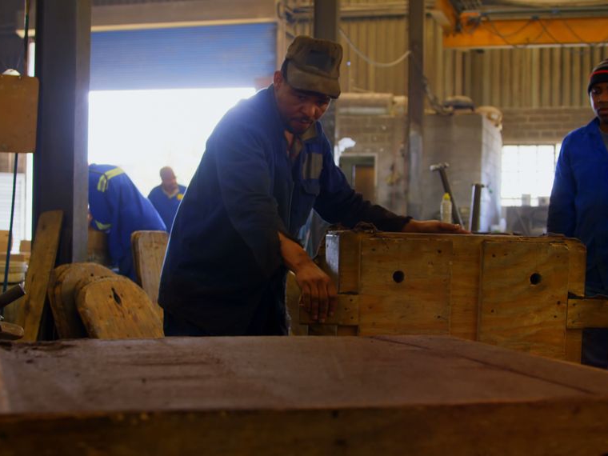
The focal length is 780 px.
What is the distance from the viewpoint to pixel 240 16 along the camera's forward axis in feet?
47.2

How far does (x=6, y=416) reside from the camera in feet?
3.33

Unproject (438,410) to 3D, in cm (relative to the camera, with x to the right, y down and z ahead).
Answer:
(20, 27, 116)

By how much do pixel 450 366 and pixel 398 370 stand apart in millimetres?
120

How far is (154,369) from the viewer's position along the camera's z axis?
1353 millimetres

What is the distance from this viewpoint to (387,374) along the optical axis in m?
1.38

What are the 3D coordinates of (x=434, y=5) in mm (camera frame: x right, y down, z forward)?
(2107, -3588, 12589)

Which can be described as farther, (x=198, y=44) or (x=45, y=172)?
(x=198, y=44)

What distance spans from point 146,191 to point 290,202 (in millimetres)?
16407

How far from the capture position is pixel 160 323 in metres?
4.62

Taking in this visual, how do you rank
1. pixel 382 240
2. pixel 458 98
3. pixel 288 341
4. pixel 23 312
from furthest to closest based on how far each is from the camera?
1. pixel 458 98
2. pixel 23 312
3. pixel 382 240
4. pixel 288 341

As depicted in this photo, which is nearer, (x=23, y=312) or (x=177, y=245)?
(x=177, y=245)

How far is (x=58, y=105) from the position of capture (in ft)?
13.3

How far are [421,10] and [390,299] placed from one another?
939 cm

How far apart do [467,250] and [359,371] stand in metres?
1.44

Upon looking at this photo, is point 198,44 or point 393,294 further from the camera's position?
point 198,44

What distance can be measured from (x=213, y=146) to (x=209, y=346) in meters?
1.36

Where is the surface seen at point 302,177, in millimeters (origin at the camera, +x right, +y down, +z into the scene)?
(-8, -200, 3097)

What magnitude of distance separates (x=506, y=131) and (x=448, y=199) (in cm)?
921

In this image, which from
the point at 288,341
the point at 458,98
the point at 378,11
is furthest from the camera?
the point at 378,11

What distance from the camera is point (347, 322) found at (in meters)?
2.63

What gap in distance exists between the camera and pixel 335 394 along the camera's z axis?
120 centimetres

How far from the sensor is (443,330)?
271cm
